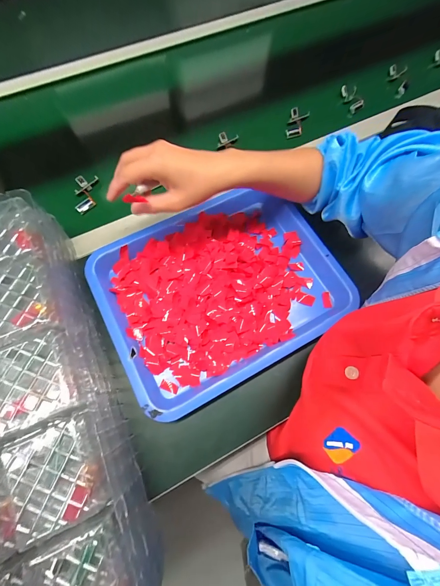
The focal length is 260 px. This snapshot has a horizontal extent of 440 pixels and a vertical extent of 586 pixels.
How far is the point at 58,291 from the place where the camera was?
312 millimetres

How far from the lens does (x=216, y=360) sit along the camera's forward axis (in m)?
0.363

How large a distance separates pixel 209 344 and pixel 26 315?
0.697 ft

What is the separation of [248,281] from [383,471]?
266mm

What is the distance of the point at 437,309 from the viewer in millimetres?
172

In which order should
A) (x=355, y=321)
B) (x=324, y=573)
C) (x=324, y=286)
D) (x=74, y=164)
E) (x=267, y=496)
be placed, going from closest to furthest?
(x=324, y=573) < (x=355, y=321) < (x=267, y=496) < (x=324, y=286) < (x=74, y=164)

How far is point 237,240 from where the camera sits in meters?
0.415

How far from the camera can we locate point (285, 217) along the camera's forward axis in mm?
432

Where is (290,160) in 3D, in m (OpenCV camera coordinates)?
(0.088, -0.164, 0.327)

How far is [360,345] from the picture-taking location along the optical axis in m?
0.246

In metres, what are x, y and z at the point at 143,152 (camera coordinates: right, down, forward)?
(-0.081, -0.150, 0.281)

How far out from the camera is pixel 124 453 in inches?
11.32

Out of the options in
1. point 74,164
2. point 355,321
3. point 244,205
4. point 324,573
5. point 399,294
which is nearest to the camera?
point 324,573

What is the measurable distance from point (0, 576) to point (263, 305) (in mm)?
363

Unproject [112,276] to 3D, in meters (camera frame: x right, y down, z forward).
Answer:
(-0.166, -0.026, 0.409)

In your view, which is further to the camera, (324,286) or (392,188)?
(324,286)

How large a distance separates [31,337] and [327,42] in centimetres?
95.9

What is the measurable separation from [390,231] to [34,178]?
1.439 m

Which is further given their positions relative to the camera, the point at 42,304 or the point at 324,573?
the point at 42,304

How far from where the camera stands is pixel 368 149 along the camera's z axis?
32.2 centimetres

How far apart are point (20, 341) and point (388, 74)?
0.849 metres

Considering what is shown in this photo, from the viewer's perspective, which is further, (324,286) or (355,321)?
(324,286)

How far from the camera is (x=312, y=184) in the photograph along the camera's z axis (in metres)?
0.347
